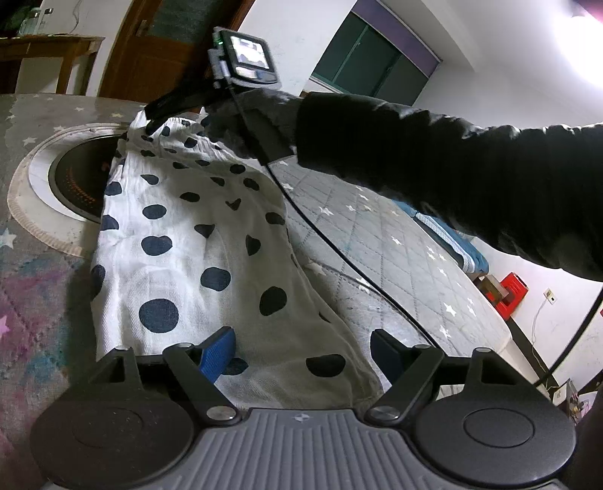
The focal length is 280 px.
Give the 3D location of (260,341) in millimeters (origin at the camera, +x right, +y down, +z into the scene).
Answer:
(-24, 46, 162)

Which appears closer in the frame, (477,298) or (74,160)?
(74,160)

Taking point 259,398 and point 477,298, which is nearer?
point 259,398

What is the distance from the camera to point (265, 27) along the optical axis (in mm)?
1581

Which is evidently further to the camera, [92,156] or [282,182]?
[282,182]

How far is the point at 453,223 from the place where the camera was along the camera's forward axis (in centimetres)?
24.3

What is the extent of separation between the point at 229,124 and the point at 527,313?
3.205 meters

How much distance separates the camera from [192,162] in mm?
321

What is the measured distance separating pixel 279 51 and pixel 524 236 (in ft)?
7.780

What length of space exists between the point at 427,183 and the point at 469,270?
2.448m

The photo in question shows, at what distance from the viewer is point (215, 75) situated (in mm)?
234

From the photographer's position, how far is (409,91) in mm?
3197

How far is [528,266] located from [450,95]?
7.953 ft

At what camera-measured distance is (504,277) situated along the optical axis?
245.0cm

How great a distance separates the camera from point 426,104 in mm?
3189

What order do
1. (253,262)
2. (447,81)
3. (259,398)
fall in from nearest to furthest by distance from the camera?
1. (259,398)
2. (253,262)
3. (447,81)

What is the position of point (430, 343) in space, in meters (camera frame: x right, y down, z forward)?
(0.141, 0.086, 0.273)

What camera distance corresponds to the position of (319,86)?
254.7 cm

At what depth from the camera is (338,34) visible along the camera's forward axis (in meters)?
2.335

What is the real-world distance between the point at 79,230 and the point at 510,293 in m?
3.200

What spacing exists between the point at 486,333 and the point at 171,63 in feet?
8.452

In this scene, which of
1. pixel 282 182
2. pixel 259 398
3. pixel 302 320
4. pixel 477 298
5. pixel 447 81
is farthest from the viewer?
pixel 447 81

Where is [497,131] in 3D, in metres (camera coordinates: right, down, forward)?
(0.174, -0.117, 0.181)
